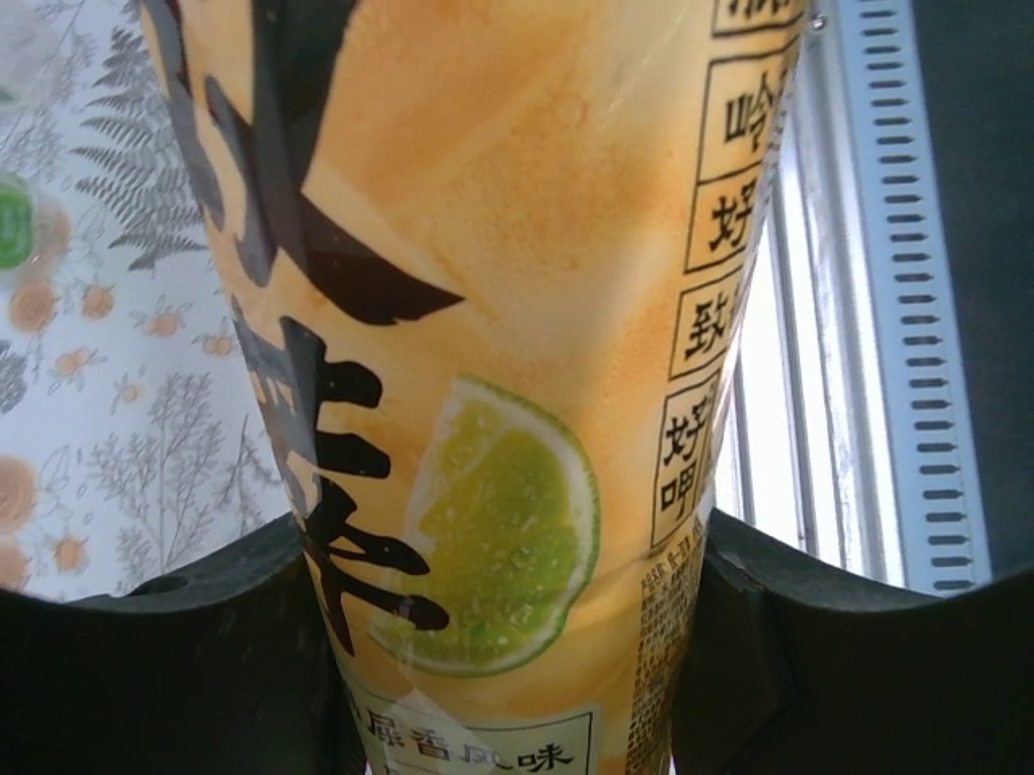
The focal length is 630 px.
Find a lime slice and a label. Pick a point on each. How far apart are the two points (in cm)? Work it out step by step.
Lime slice: at (504, 507), depth ≈ 6.5 cm
Label: at (479, 209), depth ≈ 5.1 cm
Offset in the image plane ≈ 2.7 cm
Depth offset = 6.5 - 5.1 = 1.4 cm
Distance = sqrt(offset in the image plane^2 + depth offset^2) = sqrt(2.7^2 + 1.4^2) = 3.0 cm
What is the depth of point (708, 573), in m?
0.088
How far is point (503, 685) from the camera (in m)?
0.077
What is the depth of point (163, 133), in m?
0.369
